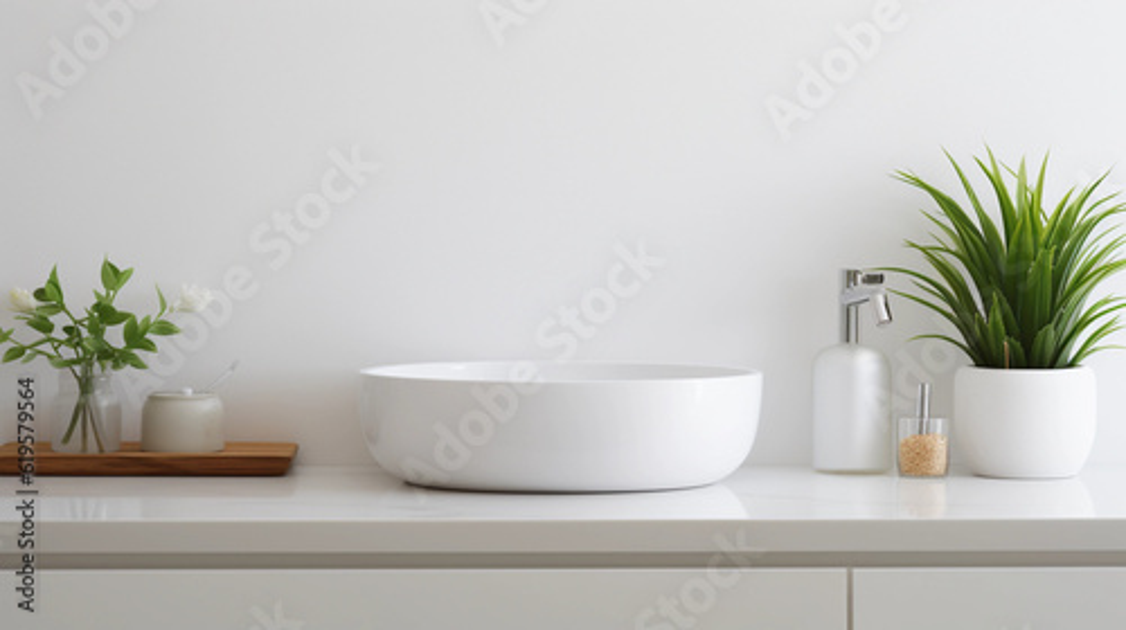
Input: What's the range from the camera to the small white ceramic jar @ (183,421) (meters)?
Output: Around 2.102 m
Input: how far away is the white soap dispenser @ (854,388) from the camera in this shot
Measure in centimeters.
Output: Around 212.2 cm
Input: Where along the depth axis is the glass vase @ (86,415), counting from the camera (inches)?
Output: Around 82.8 in
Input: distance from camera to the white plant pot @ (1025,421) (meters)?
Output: Around 2.098 m
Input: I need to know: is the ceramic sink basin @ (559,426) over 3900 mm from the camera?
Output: No
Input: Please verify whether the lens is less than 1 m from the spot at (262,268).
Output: No
